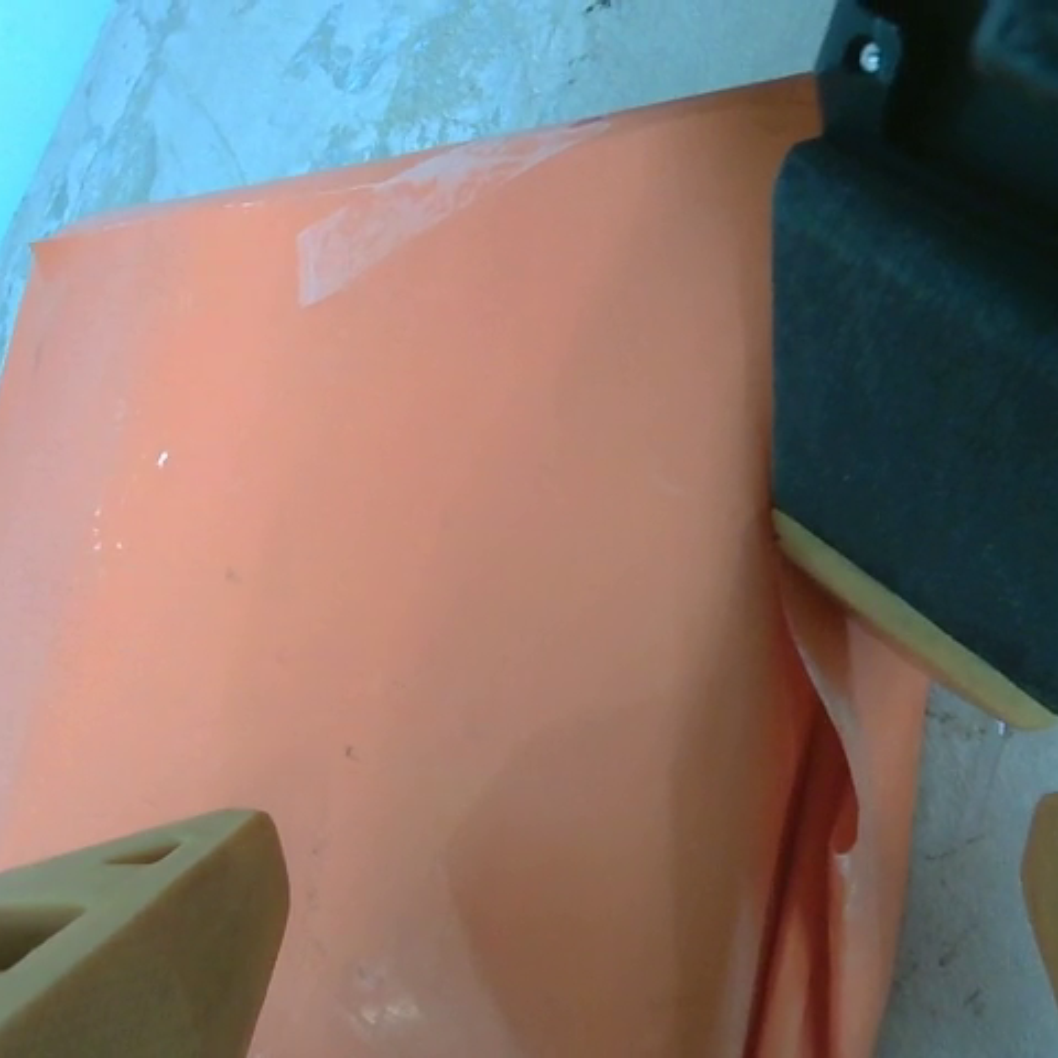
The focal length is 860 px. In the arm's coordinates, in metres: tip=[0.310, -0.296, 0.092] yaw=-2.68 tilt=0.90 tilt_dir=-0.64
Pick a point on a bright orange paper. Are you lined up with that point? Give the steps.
Bright orange paper: at (371, 527)
Where the gripper would land if it went straight down: (660, 836)
Error right in the image ≈ -0.047 m
Error up in the image ≈ 0.042 m
Image right, in the arm's axes = (cos(yaw), sin(yaw)) = (cos(-2.68), sin(-2.68)) = (-0.895, -0.445)
Image up, in the arm's axes = (-sin(yaw), cos(yaw)) = (0.445, -0.895)
Move = error right * image right + error up * image up = -0.047 * (-0.895, -0.445) + 0.042 * (0.445, -0.895) = (0.061, -0.017) m
New position = tip + move = (0.310, -0.296) + (0.061, -0.017) = (0.371, -0.313) m
Distance to move = sqrt(0.061^2 + (-0.017)^2) = 0.063 m
Lined up (within 0.02 m)? 0.063 >= 0.02, so no
